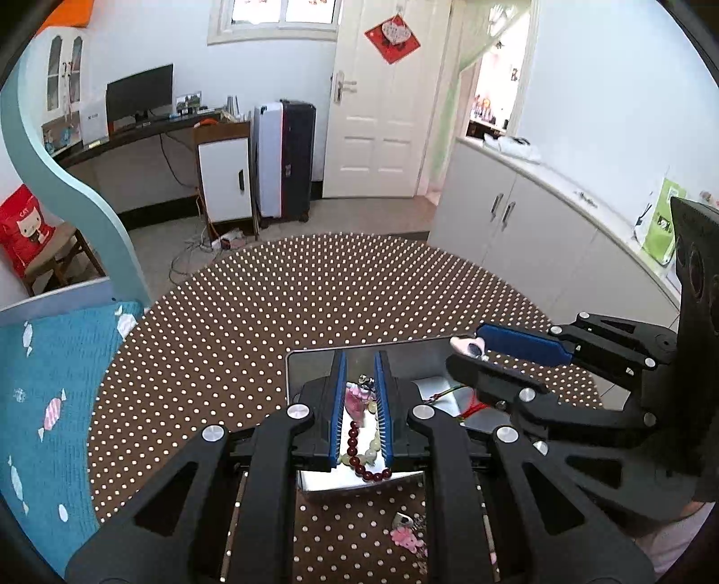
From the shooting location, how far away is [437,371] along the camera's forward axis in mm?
237

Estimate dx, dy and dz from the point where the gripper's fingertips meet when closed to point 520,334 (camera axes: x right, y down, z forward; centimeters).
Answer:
(9.0, -1.0, 0.4)

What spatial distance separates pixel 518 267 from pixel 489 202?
29.5 cm

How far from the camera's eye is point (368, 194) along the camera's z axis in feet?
7.303

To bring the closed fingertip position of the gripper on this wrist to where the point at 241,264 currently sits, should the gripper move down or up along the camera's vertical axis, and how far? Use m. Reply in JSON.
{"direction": "up", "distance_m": 0.068}

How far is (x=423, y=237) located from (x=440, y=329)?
1.669 m

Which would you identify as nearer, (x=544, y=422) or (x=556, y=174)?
(x=544, y=422)

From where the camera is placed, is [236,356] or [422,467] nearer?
[422,467]

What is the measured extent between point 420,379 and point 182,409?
22.0 cm

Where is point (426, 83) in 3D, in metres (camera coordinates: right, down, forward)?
(0.517, -1.596, 1.649)

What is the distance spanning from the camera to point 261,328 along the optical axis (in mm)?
272

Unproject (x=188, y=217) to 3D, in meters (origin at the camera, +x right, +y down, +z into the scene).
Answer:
(-1.311, -0.552, 1.766)

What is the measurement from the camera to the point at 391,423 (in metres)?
0.076

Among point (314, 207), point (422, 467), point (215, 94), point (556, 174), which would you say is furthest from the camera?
point (314, 207)

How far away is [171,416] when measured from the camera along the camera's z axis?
18.3 centimetres

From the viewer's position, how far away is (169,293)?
0.286 meters

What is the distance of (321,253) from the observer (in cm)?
37.7

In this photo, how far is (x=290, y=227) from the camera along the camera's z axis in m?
1.767

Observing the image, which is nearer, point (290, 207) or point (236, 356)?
point (236, 356)

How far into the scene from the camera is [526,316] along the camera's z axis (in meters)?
0.330

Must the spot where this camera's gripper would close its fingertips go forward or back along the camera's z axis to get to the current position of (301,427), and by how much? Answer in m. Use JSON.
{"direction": "back", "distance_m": 0.059}

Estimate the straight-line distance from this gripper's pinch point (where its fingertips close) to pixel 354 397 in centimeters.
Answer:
9.4

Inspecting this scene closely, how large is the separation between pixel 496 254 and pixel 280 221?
136.9 centimetres

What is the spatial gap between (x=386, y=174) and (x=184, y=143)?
161.9 cm

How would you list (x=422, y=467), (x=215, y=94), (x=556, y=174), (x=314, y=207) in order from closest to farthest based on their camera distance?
(x=422, y=467) < (x=556, y=174) < (x=215, y=94) < (x=314, y=207)

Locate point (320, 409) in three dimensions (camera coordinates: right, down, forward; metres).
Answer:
(-0.013, 0.039, 0.083)

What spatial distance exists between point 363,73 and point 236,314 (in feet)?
6.460
